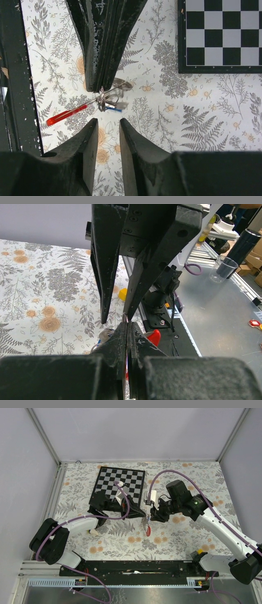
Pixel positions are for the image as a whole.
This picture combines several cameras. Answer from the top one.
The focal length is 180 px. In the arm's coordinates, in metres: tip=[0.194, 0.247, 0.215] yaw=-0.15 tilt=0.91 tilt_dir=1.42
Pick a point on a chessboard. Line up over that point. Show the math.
Chessboard: pixel (233, 37)
Going straight down, the gripper lands at: (109, 112)
Offset right in the picture ≈ 0.241 m
Offset up in the picture ≈ 0.147 m
Picture right, in the arm's axes = (cos(yaw), sin(yaw)) = (cos(-0.15), sin(-0.15)) = (0.989, -0.149)
Picture up, in the arm's axes = (-sin(yaw), cos(yaw)) = (0.149, 0.989)
Move = offset right * picture right + offset up * picture up = 0.241 * (0.989, -0.149) + 0.147 * (0.149, 0.989) = (0.260, 0.109) m
Target = tip + move = (0.194, 0.247) + (0.260, 0.109) = (0.454, 0.356) m
Length of the move = sqrt(0.260^2 + 0.109^2) = 0.282 m
Already lined up (within 0.02 m)? 0.282 >= 0.02, so no
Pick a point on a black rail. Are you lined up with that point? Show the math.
Black rail: pixel (12, 81)
Going straight down, the gripper lands at: (109, 112)
Offset right in the picture ≈ -0.197 m
Offset up in the picture ≈ 0.061 m
Picture right, in the arm's axes = (cos(yaw), sin(yaw)) = (cos(-0.15), sin(-0.15)) = (0.989, -0.149)
Picture up, in the arm's axes = (-sin(yaw), cos(yaw)) = (0.149, 0.989)
Move = offset right * picture right + offset up * picture up = -0.197 * (0.989, -0.149) + 0.061 * (0.149, 0.989) = (-0.186, 0.090) m
Target = tip + move = (0.194, 0.247) + (-0.186, 0.090) = (0.008, 0.337) m
Length of the move = sqrt((-0.186)^2 + 0.090^2) = 0.207 m
Lined up (within 0.02 m)? 0.207 >= 0.02, so no
